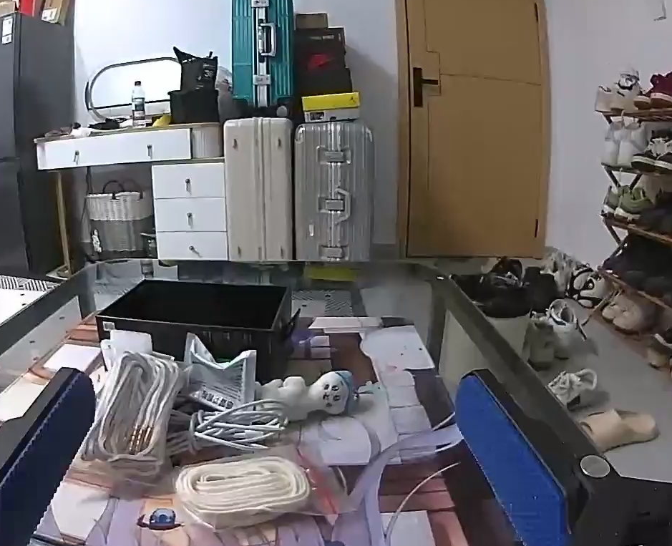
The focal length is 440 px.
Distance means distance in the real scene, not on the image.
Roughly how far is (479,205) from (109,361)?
2360 mm

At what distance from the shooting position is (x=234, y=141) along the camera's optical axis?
178.5 centimetres

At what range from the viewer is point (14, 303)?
1592 millimetres

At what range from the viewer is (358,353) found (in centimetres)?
49.0

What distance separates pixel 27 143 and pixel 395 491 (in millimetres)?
2309

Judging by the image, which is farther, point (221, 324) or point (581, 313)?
point (581, 313)

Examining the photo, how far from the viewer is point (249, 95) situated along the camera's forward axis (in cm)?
177.6

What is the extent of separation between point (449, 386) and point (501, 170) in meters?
2.219

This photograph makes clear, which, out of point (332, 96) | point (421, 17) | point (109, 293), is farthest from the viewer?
point (421, 17)

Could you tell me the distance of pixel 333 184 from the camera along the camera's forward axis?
72.57 inches

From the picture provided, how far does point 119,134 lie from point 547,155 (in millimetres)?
2318

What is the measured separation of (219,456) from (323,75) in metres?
1.859

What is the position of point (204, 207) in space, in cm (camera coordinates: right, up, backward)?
(-58.5, 29.4, -189.0)

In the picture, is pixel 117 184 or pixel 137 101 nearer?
pixel 137 101

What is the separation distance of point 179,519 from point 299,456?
4.16 inches

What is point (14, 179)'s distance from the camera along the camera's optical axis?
1.724 meters

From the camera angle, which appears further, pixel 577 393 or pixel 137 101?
pixel 137 101

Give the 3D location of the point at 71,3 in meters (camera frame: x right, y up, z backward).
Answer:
(-1.529, 1.621, -1.906)

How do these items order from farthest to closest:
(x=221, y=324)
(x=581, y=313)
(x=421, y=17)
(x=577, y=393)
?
(x=421, y=17)
(x=581, y=313)
(x=577, y=393)
(x=221, y=324)

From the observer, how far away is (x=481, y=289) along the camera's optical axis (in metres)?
1.160

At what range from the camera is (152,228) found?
1995 mm

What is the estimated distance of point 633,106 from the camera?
124.5 cm

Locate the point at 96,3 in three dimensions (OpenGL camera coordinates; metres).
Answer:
(-1.352, 1.586, -1.932)
